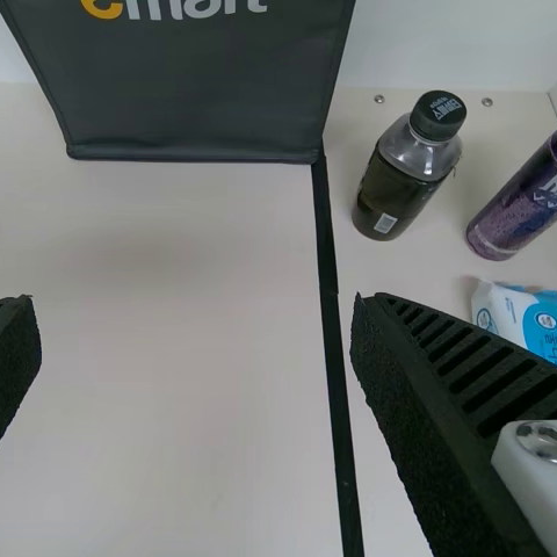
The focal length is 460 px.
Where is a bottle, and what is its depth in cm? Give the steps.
Pixel: (417, 153)
Edge pixels: (378, 141), (438, 186)
Size in the image = √((438 − 378)² + (186 − 141)²) = 75 px
True size ≈ 6.7 cm
Depth = focal length × true size / size in the image = 460 × 6.7 / 75 = 41.1 cm
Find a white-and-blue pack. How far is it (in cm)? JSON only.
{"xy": [537, 322], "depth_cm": 42.2}
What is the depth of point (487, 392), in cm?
7.6
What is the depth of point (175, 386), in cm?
43.4
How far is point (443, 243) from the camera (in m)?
0.51
